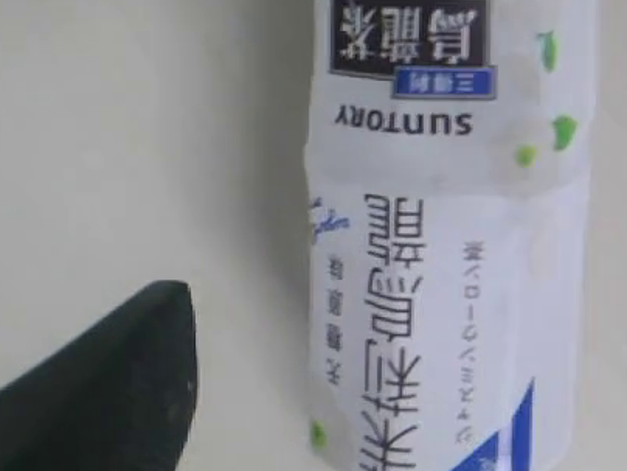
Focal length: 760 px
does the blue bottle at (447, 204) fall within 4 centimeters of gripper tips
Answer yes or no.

yes

